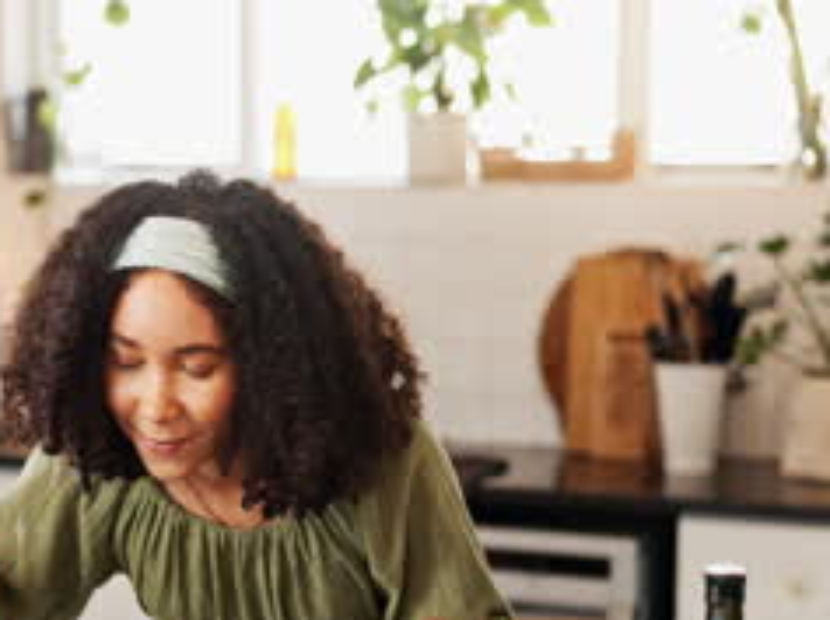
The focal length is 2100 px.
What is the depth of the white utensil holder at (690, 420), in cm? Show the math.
Opposite edges: (690, 362), (690, 478)
Real span ≈ 22.0 cm
Apparent span = 478 - 362 = 116 px
Distance = focal length × real span / apparent span = 2100 × 22.0 / 116 = 398.3 cm
